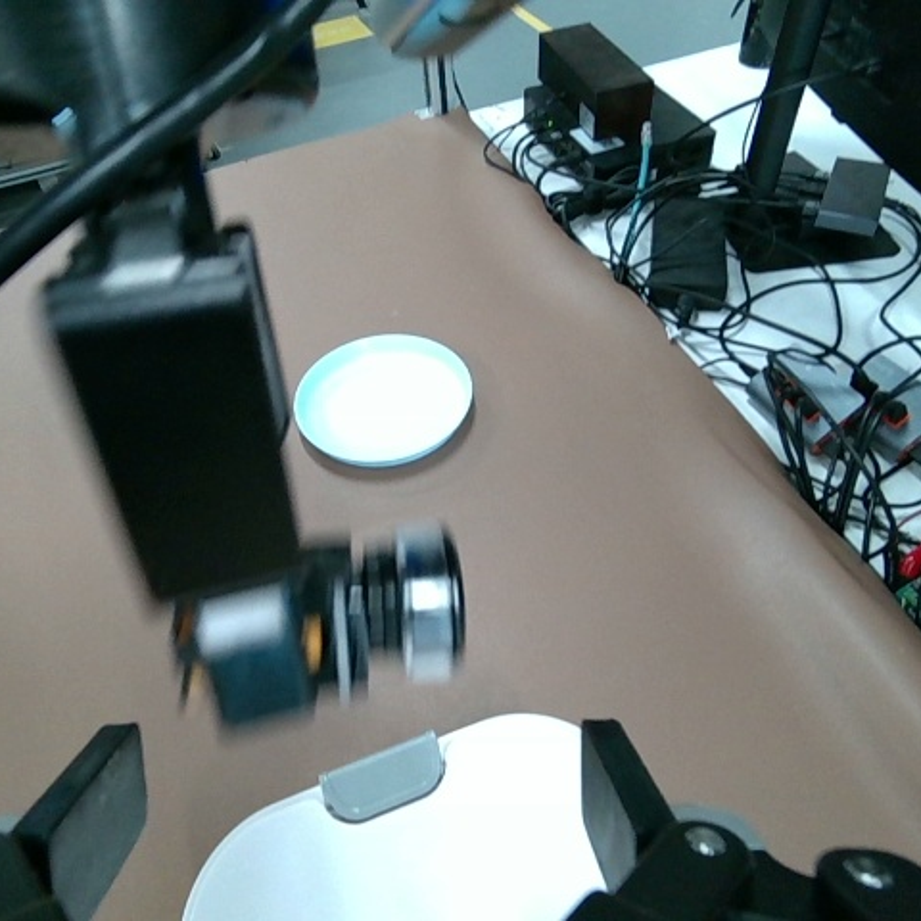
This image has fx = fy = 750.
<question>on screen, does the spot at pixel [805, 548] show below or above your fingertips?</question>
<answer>Above.</answer>
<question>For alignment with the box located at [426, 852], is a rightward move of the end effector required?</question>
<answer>Yes.</answer>
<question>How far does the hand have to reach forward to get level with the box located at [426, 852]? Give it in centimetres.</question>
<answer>18.2 centimetres.</answer>
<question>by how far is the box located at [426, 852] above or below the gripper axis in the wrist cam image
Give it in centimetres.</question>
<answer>15.4 centimetres down.</answer>
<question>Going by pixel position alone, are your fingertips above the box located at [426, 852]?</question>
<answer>Yes.</answer>
